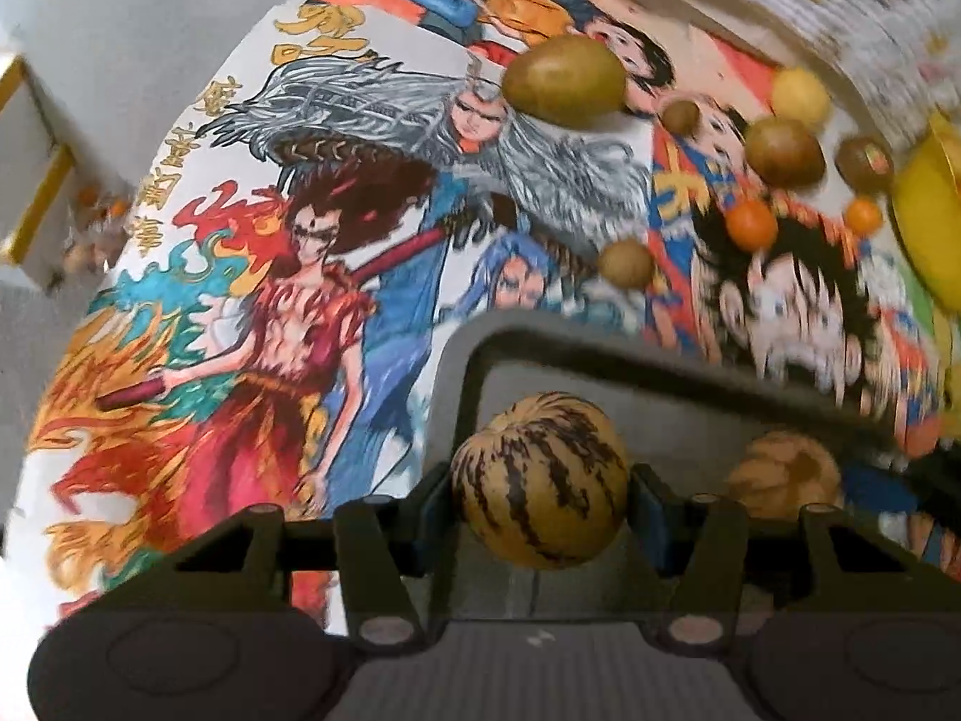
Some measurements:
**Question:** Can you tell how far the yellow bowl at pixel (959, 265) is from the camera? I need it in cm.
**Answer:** Around 34.8 cm.

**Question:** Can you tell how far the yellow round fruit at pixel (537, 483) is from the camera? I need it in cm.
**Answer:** Around 12.7 cm.

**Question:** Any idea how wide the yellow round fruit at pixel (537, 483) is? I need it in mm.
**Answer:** I'd estimate 47 mm.

